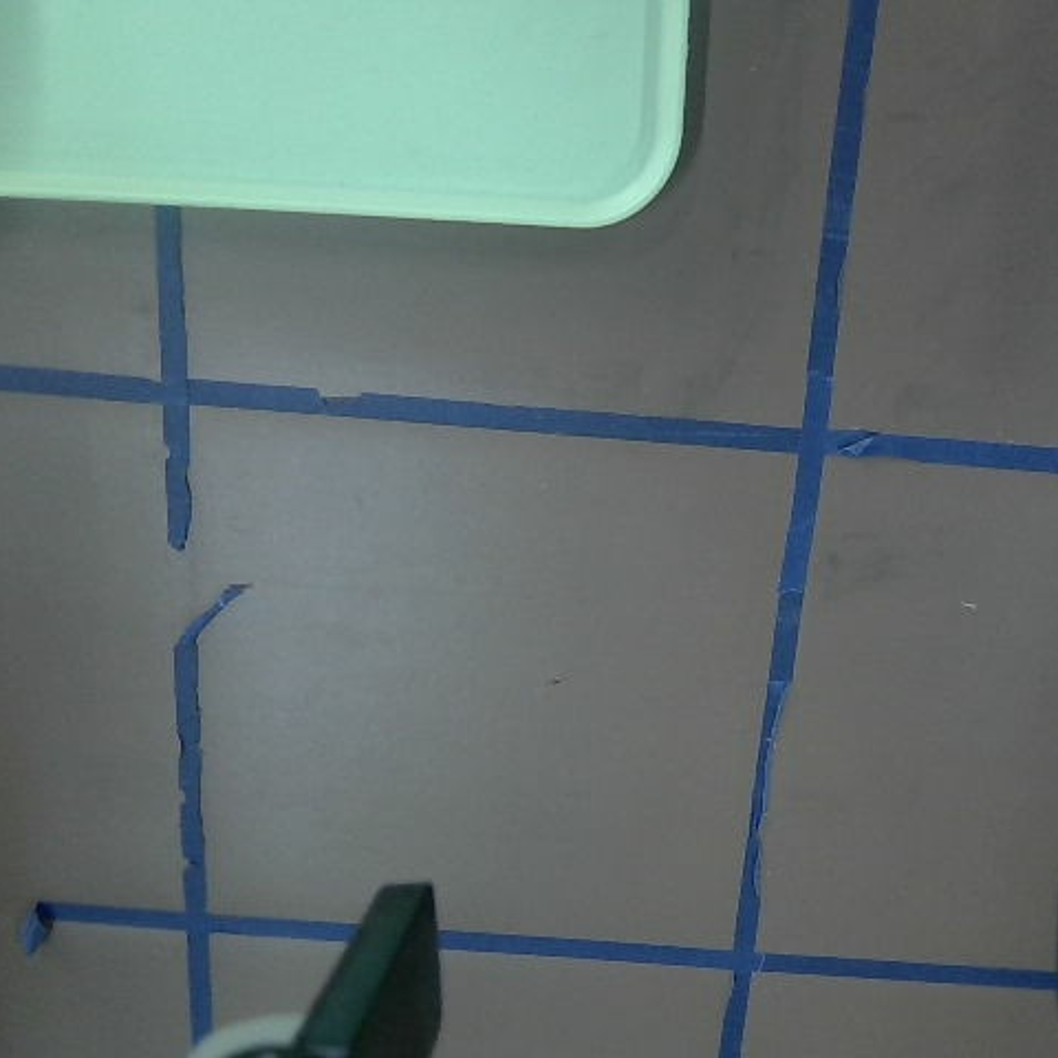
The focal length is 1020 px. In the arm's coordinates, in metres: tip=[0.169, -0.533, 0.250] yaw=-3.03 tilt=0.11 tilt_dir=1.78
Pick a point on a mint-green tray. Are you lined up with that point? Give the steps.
Mint-green tray: at (516, 111)
Going straight down, the gripper lands at: (693, 545)
Error right in the picture ≈ -0.059 m
Error up in the picture ≈ 0.162 m
Picture right, in the arm's axes = (cos(yaw), sin(yaw)) = (cos(-3.03), sin(-3.03)) = (-0.994, -0.111)
Picture up, in the arm's axes = (-sin(yaw), cos(yaw)) = (0.111, -0.994)
Move = error right × picture right + error up × picture up = -0.059 × (-0.994, -0.111) + 0.162 × (0.111, -0.994) = (0.077, -0.154) m
Target = tip + move = (0.169, -0.533) + (0.077, -0.154) = (0.246, -0.687) m
Length of the move = √(0.077² + (-0.154)²) = 0.172 m
Lined up (within 0.02 m)? 0.172 ≥ 0.02, so no
